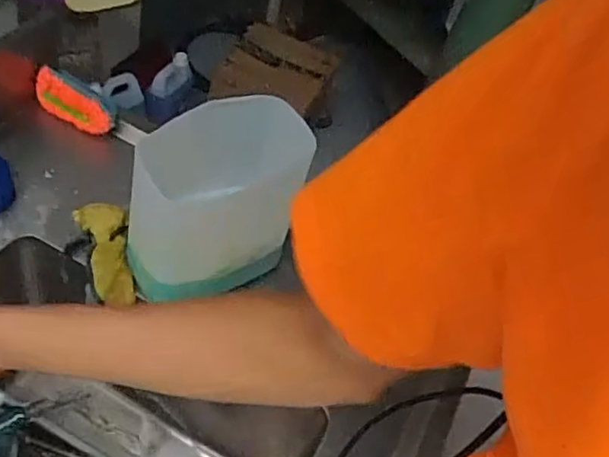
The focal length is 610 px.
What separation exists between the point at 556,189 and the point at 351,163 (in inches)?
5.17

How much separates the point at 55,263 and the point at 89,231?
0.058 metres

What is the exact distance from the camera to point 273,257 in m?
0.772

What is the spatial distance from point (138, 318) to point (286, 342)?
0.356ft

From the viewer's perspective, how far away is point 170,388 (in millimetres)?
433

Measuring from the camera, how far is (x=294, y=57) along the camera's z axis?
7.067 feet

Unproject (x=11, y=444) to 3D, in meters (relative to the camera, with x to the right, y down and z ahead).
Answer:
(-0.290, 0.214, 0.552)

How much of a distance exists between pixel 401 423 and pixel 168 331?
1.102 feet

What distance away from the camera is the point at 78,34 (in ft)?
5.279

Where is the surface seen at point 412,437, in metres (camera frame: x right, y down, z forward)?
(0.111, 0.225, 0.654)

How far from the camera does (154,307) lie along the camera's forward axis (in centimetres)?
42.7

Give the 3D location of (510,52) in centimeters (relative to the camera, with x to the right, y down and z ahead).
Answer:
(7.6, -6.5, 24.8)

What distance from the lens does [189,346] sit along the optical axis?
16.59 inches

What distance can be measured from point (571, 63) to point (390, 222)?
0.414ft

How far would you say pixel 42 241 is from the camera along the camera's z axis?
74.6 centimetres

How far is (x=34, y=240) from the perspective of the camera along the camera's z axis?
2.436ft

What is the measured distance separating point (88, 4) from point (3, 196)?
927mm

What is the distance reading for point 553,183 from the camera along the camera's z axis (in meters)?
0.228
